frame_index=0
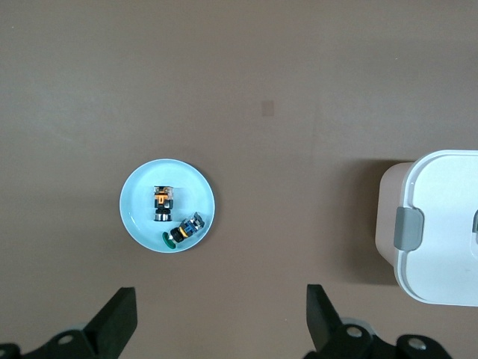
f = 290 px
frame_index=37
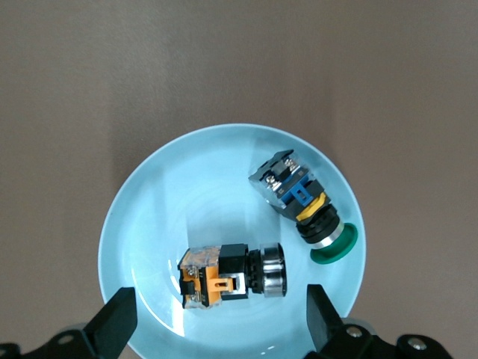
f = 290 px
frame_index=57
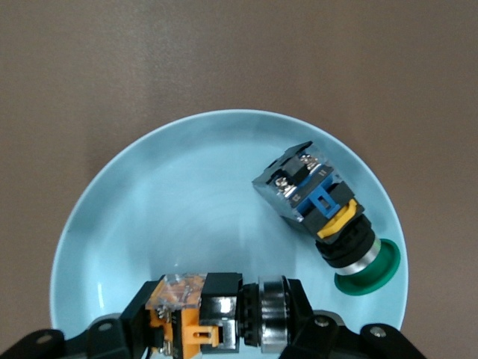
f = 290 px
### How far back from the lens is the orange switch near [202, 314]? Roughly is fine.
Around 115 mm.

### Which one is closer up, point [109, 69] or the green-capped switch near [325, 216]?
It looks like the green-capped switch near [325, 216] is nearer.

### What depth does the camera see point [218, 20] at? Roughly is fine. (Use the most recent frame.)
Approximately 160 mm.

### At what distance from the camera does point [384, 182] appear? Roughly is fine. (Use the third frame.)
That's 176 mm.

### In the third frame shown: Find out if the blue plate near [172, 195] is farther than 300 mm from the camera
No

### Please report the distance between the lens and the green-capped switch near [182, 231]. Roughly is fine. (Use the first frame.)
The camera is 545 mm from the green-capped switch near [182, 231].

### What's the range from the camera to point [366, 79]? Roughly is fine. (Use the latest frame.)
About 171 mm.

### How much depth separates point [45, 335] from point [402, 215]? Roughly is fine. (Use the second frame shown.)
It's 33 mm deeper.

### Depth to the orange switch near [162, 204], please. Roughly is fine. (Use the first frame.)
539 mm, roughly.

